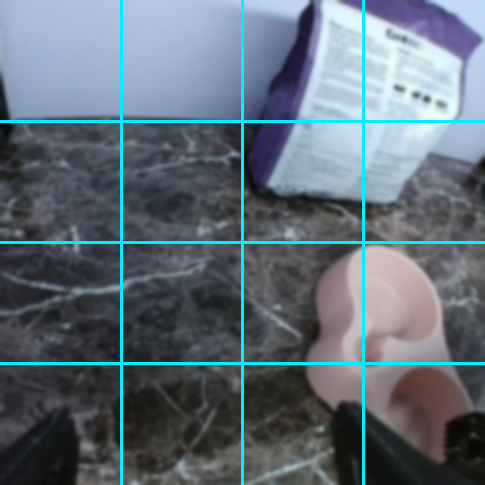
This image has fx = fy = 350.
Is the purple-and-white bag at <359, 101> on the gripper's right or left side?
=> Right.
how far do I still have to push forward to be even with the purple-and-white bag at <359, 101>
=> ~321mm.
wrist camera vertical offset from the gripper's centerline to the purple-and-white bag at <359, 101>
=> Up by 96mm.
